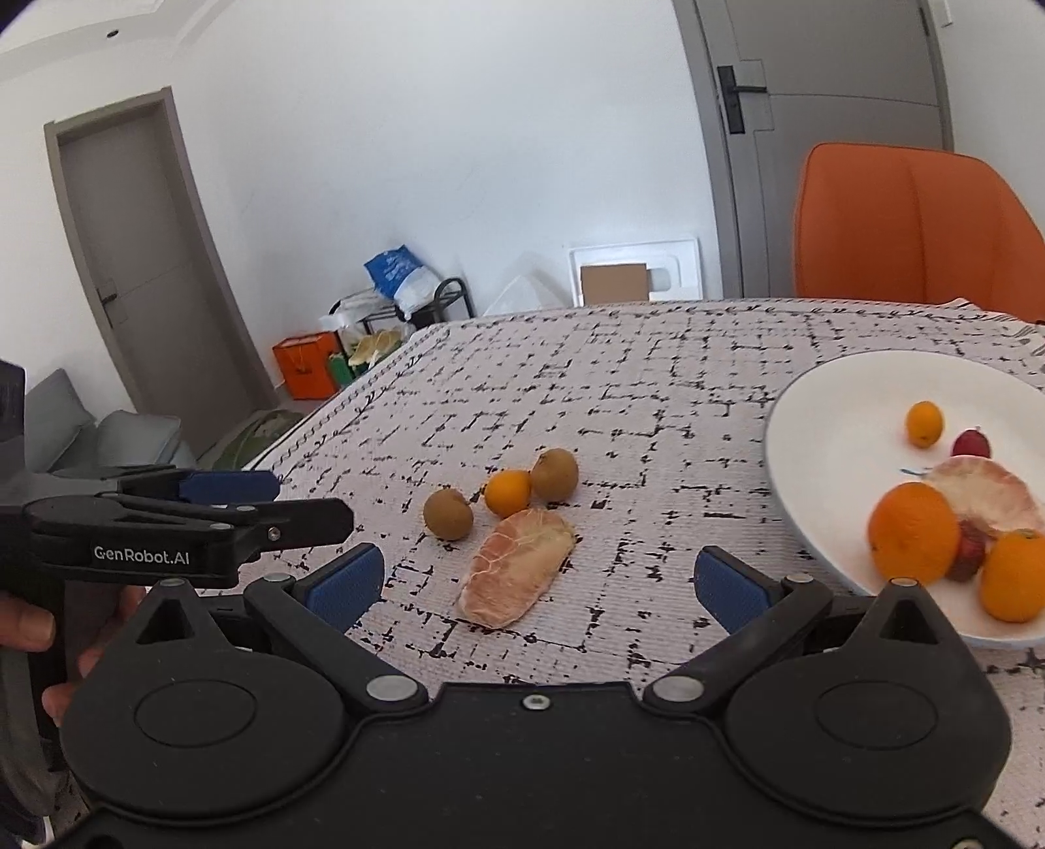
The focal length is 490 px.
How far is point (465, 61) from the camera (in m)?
1.391
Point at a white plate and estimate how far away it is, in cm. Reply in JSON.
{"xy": [836, 446], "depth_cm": 22.2}
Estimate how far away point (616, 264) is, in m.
1.634
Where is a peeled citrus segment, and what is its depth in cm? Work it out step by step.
Location: (516, 564)
Edge pixels: (481, 547), (547, 588)
Apparent size = sqrt((547 - 481)^2 + (588 - 547)^2) = 78 px
Real size: about 3.5 cm
Distance from the camera = focal length * real size / apparent size = 490 * 3.5 / 78 = 22.0 cm
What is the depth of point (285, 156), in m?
1.835
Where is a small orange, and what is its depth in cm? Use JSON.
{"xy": [912, 529], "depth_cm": 13.8}
